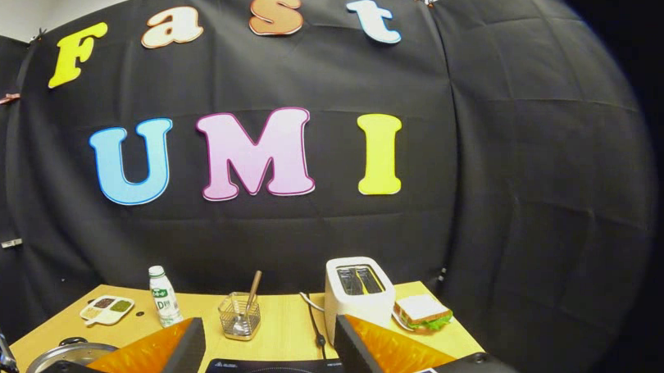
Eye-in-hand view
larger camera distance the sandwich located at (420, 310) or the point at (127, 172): The point at (127, 172)
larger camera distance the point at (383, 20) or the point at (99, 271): The point at (383, 20)
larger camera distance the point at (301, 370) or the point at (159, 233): The point at (159, 233)
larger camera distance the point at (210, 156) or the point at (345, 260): The point at (210, 156)
